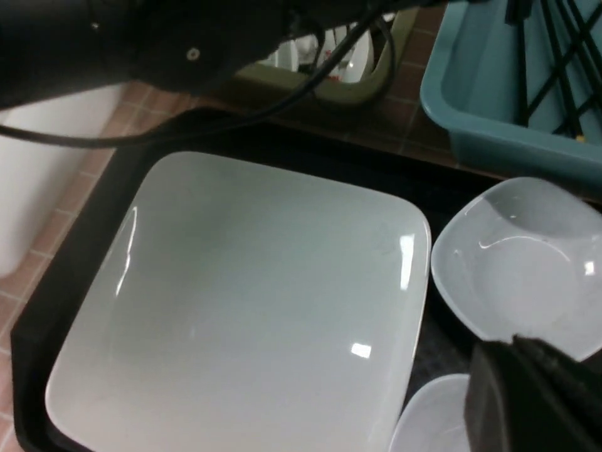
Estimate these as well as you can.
Between the point at (x=483, y=154) and the point at (x=418, y=105), the more distant from the lens is the point at (x=418, y=105).
The camera is separated from the point at (x=277, y=271) by 0.431 meters.
The picture puts the point at (x=354, y=360) at a depth of 0.394 meters.
Relative to the camera, the point at (x=263, y=34) sits at a depth of 0.277 meters.
The depth at the point at (x=578, y=268) is 0.408 meters.
The point at (x=291, y=56) lies at roughly 0.467 meters from the camera.
